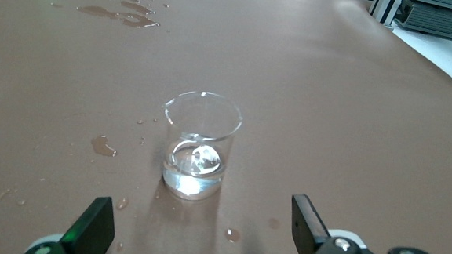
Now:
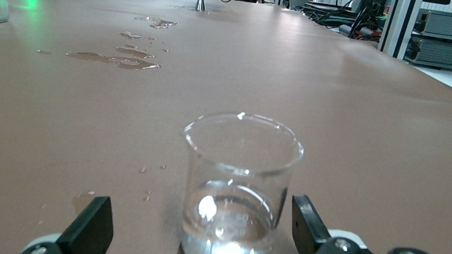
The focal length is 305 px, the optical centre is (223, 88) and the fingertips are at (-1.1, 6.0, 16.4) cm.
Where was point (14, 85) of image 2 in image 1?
[36, 42]
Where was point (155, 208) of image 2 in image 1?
[148, 150]
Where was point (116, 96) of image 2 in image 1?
[120, 55]
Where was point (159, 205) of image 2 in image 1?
[151, 148]
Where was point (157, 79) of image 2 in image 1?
[156, 39]
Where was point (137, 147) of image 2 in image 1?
[137, 103]
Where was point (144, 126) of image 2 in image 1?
[143, 85]
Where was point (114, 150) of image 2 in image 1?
[118, 105]
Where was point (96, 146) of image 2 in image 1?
[105, 100]
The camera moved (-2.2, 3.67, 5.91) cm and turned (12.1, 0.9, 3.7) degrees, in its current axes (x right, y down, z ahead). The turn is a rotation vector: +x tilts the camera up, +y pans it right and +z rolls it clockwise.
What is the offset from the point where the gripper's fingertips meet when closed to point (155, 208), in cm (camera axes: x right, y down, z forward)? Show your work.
In image 1: (148, 150)
Lens distortion: small
Corrected for the turn = (148, 150) rotated by (-12.1, -0.9, -3.7) degrees = (144, 227)
Disparity in y = 227 − 208 = 19 px
Pixels from centre = 227 − 88 = 139 px
Depth = (focal length × move down − pixels from centre × move ahead) ÷ disparity = (305 × 3.67 − 139 × 5.91) ÷ 19 = (1119.35 − 821.49) ÷ 19 = 297.86 ÷ 19 = 15.7 cm
Right of the camera = (x − centre x) × depth ÷ focal length = (155 − 223) × 15.7 ÷ 305 = -3.5 cm
Down from the camera = (y − centre y) × depth ÷ focal length = (208 − 88) × 15.7 ÷ 305 = 6.2 cm
From the fingertips = (right, down, depth) − fingertips = (-3.5, 6.2, 15.7) − (-1.1, 6.0, 16.4) = (-2.4, 0.2, -0.7) cm
Between the fingers? maybe
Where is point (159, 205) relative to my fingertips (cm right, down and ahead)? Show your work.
In image 1: (151, 148)
Lens distortion: small, but the parallax is too slight for a reliable depth
Depth by eye ≈ 16.9 cm
Right of the camera = (x − centre x) × depth ÷ focal length = (159 − 223) × 16.9 ÷ 305 = -3.5 cm
Down from the camera = (y − centre y) × depth ÷ focal length = (205 − 88) × 16.9 ÷ 305 = 6.5 cm
From the fingertips = (right, down, depth) − fingertips = (-3.5, 6.5, 16.9) − (-1.1, 6.0, 16.4) = (-2.4, 0.5, 0.5) cm
Between the fingers? maybe
